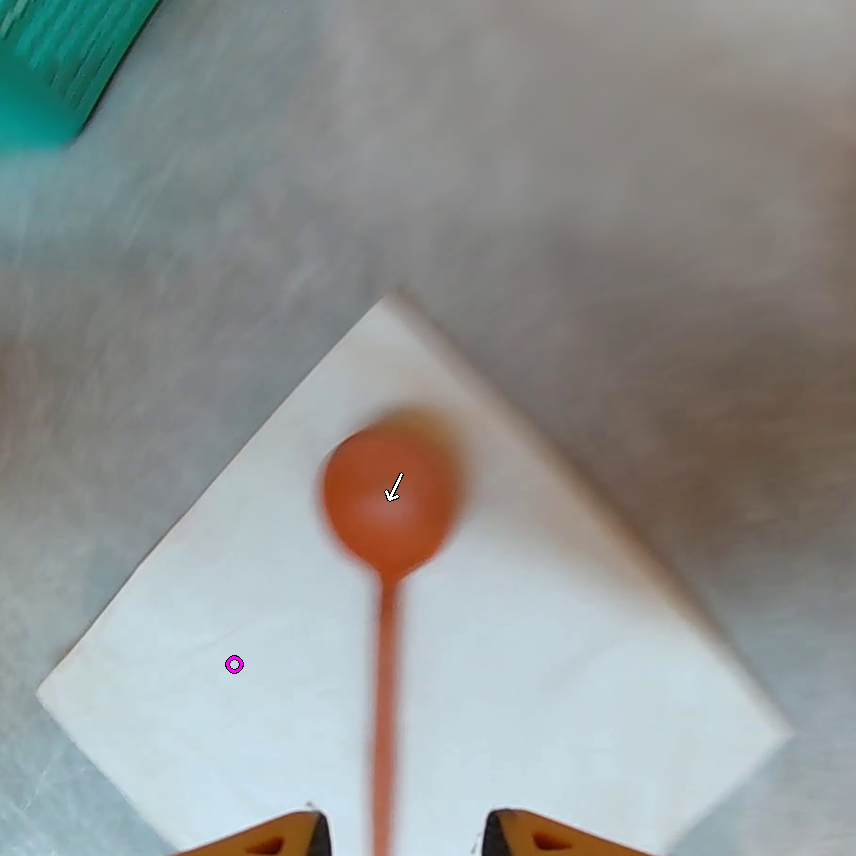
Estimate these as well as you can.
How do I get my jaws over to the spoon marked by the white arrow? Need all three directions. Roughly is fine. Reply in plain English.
Move 0 cm to the left, 0 cm up and 10 cm forward.
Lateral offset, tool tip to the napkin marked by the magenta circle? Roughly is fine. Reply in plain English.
About 6 cm to the left, I think.
